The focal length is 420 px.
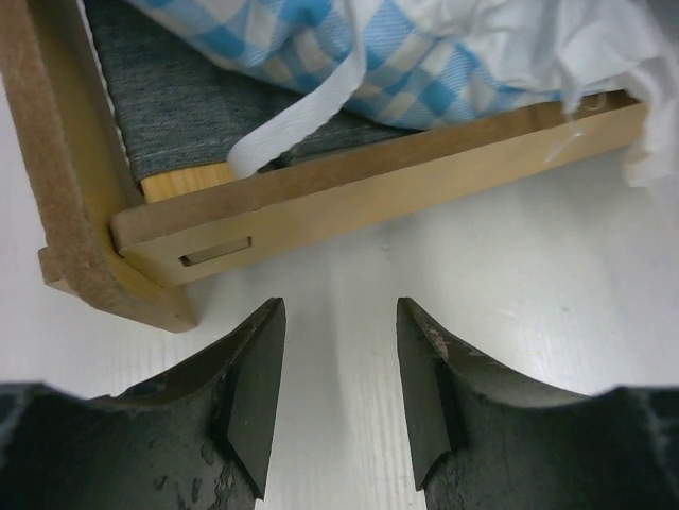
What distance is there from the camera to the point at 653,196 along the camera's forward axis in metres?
0.264

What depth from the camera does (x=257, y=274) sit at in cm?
20.4

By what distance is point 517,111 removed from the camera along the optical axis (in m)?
0.130

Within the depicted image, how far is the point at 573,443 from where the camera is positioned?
4.1 centimetres

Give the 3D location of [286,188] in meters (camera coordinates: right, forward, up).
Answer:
(-0.016, 0.110, 0.017)

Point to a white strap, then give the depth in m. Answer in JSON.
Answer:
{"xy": [308, 106], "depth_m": 0.104}

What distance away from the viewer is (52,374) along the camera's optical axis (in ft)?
0.578

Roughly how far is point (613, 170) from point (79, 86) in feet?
0.946

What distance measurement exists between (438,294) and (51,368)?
183mm

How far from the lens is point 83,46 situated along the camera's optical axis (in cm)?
12.1

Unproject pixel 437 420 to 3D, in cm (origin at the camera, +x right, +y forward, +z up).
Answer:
(1.9, 8.5, -3.4)

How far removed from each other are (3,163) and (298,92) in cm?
15.9

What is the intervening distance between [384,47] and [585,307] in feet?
0.647

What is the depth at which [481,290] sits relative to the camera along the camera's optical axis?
22.4 cm

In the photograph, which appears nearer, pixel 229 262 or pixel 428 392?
pixel 428 392

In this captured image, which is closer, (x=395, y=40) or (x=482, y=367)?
(x=482, y=367)

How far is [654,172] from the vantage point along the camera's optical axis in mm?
145

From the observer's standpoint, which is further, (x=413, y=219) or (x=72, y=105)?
(x=413, y=219)
